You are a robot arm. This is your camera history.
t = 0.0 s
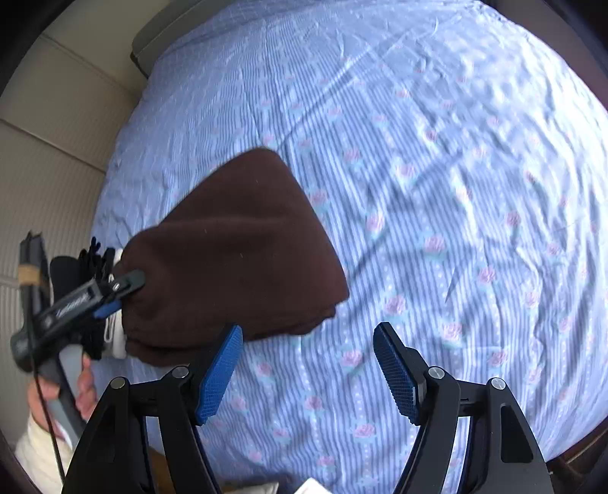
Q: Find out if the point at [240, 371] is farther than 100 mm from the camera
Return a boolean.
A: True
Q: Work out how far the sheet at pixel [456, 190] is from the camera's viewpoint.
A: About 226 mm.
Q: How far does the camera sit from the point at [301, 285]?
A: About 210 mm.
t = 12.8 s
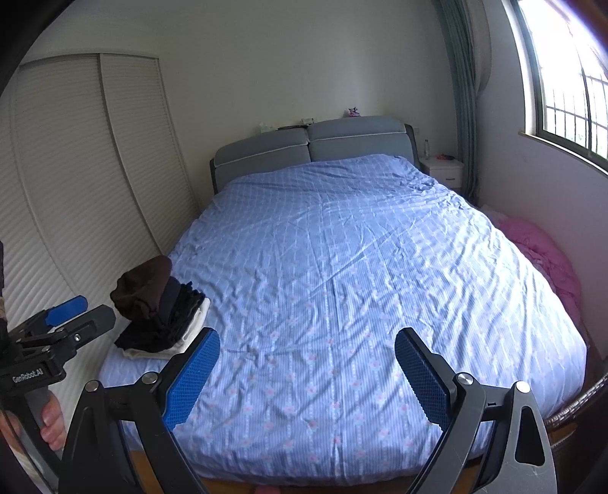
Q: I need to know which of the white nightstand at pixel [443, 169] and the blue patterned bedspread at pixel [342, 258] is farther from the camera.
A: The white nightstand.
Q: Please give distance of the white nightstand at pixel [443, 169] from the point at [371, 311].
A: About 1906 mm.
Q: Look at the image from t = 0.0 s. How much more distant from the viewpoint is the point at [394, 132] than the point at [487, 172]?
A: About 55 mm.
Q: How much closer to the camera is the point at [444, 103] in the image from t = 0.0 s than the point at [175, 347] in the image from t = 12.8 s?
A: 344 mm.
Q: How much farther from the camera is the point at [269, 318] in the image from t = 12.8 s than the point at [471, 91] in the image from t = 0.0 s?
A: 458 mm.
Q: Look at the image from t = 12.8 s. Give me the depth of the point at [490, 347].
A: About 426 mm.
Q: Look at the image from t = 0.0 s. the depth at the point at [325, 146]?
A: About 297 mm.
